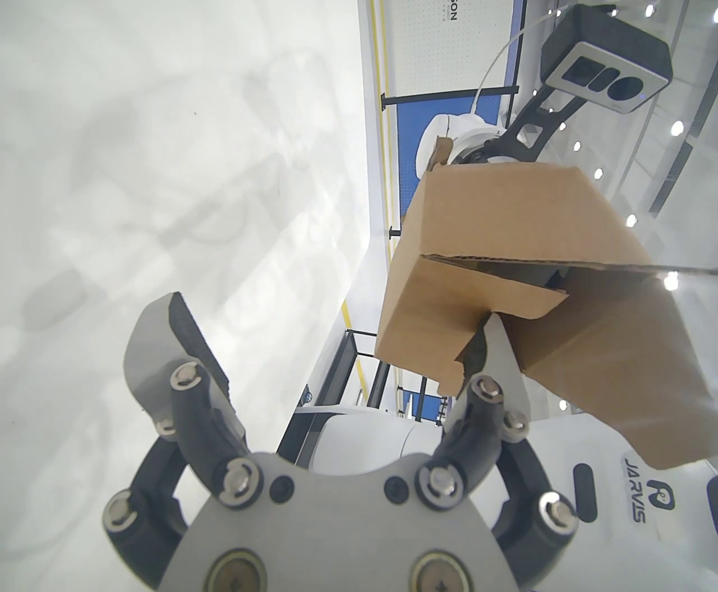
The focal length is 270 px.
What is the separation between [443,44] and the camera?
80.44 inches

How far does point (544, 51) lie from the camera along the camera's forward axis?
149mm

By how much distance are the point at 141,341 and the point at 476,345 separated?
0.120 metres

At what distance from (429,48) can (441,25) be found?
0.169 metres

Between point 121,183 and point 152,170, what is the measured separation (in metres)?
0.023

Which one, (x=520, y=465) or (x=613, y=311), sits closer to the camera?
(x=520, y=465)

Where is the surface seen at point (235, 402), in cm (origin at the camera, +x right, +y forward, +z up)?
(-11.2, 27.7, -10.7)

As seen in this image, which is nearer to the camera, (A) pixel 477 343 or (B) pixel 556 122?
(A) pixel 477 343

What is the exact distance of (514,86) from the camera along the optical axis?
2041 millimetres

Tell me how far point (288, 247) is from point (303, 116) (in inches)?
6.21

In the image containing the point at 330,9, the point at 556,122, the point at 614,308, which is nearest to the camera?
the point at 614,308

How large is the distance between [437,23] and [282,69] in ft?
8.861

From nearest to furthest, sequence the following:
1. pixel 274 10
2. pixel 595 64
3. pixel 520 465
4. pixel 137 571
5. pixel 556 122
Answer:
1. pixel 137 571
2. pixel 520 465
3. pixel 595 64
4. pixel 556 122
5. pixel 274 10

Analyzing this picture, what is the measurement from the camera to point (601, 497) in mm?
290

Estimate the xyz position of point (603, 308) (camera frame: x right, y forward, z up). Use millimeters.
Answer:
(106, 103, -3)

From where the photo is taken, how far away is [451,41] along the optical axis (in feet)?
6.606

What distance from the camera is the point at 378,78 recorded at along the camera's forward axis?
2.344m

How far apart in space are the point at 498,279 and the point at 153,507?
5.10 inches

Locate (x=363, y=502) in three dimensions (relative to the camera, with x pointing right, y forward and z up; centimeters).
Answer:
(0.4, 5.4, -4.2)

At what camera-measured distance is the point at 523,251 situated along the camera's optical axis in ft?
0.312

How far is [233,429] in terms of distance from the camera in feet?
0.241

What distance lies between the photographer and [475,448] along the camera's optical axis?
0.066m

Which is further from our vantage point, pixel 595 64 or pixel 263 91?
pixel 263 91
